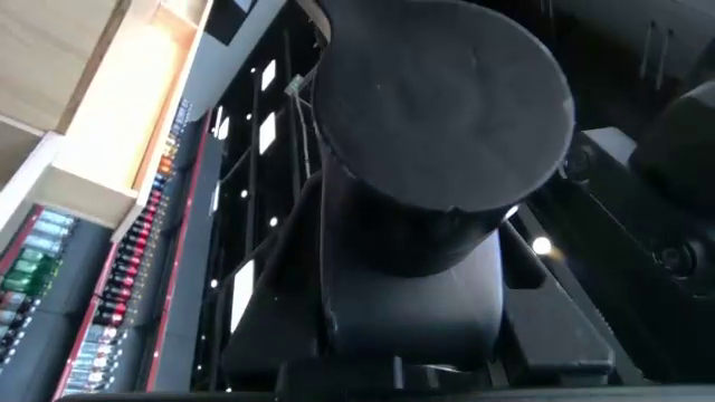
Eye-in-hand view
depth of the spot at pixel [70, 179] 74.6 centimeters
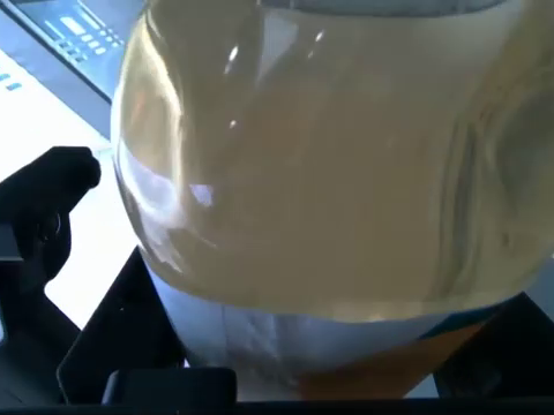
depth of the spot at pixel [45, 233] 14.2 centimeters
